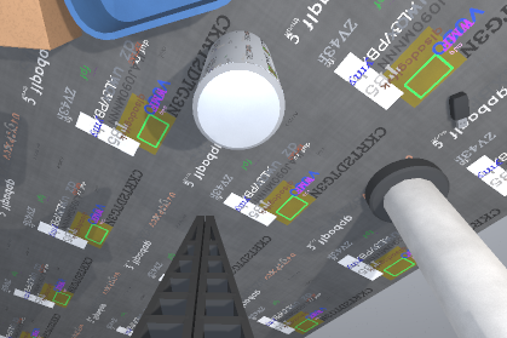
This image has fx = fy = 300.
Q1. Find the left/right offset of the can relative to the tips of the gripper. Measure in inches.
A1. Right: 0.7 inches.

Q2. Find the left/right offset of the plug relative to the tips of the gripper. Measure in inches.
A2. Right: 9.9 inches.

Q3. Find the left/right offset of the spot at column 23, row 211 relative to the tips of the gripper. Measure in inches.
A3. Left: 11.4 inches.

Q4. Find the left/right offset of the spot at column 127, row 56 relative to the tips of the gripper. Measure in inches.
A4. Left: 3.7 inches.

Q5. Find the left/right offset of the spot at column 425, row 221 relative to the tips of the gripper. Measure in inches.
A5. Right: 8.4 inches.

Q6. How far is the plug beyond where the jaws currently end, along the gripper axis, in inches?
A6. Approx. 7.8 inches.

